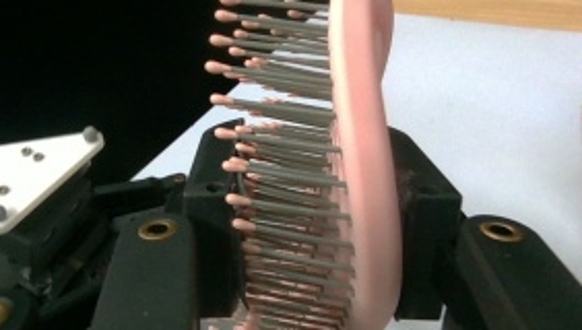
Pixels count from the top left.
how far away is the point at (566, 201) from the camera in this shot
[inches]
12
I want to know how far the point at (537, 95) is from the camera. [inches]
14
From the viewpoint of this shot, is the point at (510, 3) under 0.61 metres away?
Yes.
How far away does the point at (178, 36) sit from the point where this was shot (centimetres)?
115
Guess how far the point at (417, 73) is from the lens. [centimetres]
44
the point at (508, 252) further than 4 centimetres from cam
Yes.
